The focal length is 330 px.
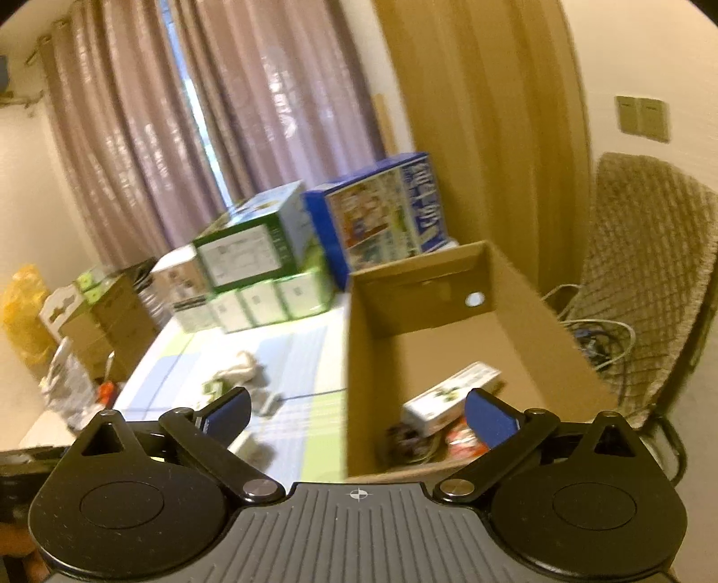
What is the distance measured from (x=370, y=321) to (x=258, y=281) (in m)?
0.252

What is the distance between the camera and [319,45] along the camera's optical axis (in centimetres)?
115.4

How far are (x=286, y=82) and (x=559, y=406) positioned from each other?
61.51 inches

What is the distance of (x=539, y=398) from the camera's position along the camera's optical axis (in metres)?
0.362

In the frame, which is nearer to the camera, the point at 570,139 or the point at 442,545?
the point at 442,545

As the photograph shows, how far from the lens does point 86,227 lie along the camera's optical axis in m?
1.528

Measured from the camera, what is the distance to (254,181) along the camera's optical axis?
4.930ft

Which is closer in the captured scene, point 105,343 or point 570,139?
point 570,139

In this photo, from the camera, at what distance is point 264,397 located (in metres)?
0.487

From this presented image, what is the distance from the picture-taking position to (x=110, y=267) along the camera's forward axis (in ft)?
4.466

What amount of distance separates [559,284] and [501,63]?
663mm

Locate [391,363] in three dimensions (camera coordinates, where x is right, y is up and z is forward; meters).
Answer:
(0.050, -0.080, 0.495)

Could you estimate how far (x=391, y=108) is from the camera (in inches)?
36.13

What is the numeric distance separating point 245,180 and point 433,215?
1110 mm

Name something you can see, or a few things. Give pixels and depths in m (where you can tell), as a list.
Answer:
- dark packet (405, 442): 0.341 m
- open cardboard box (372, 359)
- white-and-green carton (448, 397): 0.357 m
- red snack bag (461, 442): 0.328 m

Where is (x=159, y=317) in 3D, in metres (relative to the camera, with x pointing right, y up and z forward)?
(-1.047, -0.040, 1.557)

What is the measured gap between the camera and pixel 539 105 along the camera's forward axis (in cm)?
63.1

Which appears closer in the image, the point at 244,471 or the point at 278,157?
the point at 244,471
